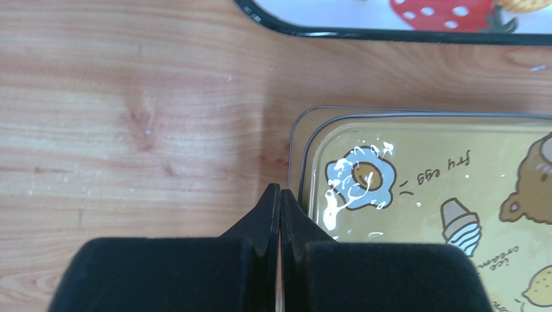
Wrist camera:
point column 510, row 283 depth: 6 in
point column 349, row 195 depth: 5 in
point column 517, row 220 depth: 6 in
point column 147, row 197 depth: 7 in
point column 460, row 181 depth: 5 in
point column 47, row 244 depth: 7 in
